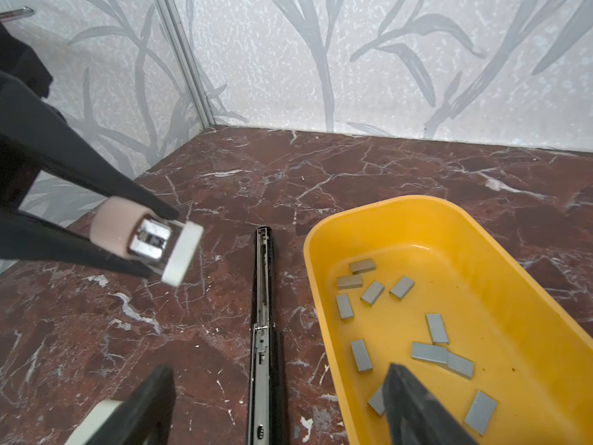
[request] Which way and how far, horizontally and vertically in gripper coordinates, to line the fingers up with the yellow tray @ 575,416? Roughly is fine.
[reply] Right 206 mm / down 121 mm
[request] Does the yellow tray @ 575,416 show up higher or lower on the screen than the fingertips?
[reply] Lower
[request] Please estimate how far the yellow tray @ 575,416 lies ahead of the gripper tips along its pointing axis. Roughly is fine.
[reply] 57 mm
